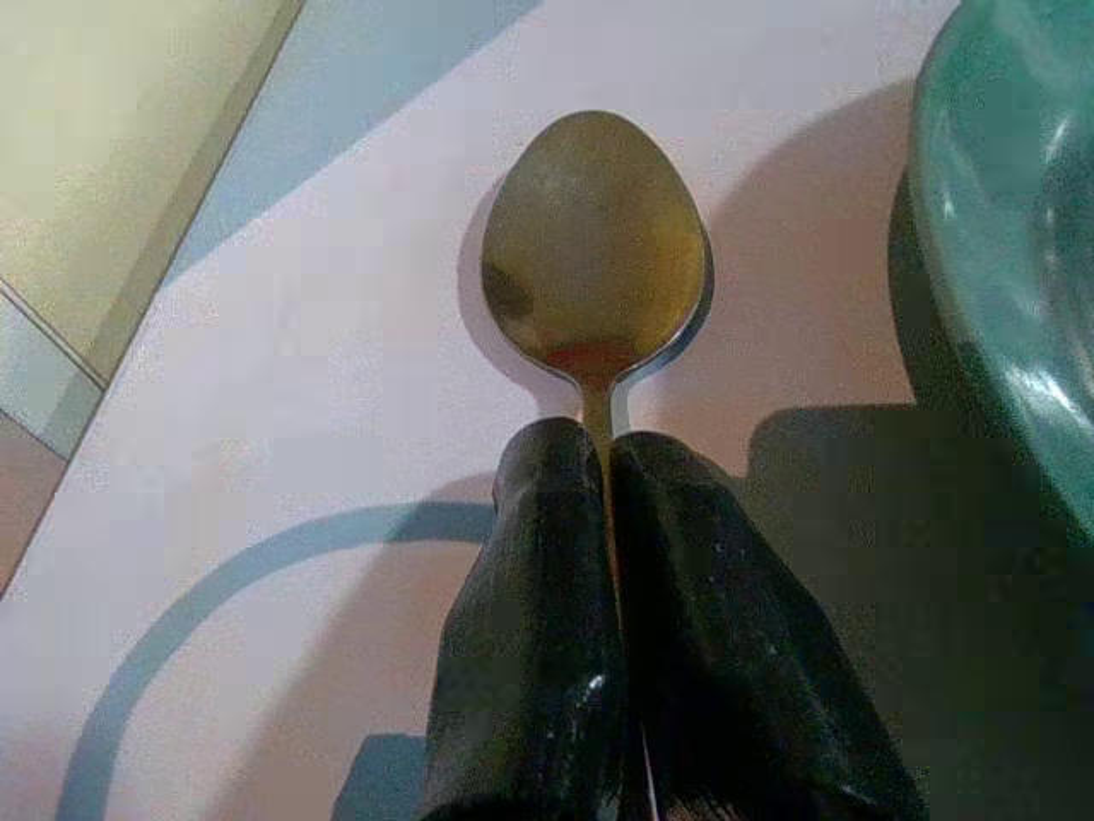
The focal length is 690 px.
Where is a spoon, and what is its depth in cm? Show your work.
Location: (594, 243)
Opposite edges: (515, 346), (698, 217)
Size in the image = sqrt((698 - 515)**2 + (346 - 217)**2) = 224 px
True size ~ 4.0 cm
Distance from the camera = focal length * true size / size in the image = 690 * 4.0 / 224 = 12.3 cm
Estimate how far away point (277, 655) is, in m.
0.110
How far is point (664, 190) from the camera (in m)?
0.125
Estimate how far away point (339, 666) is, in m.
0.107
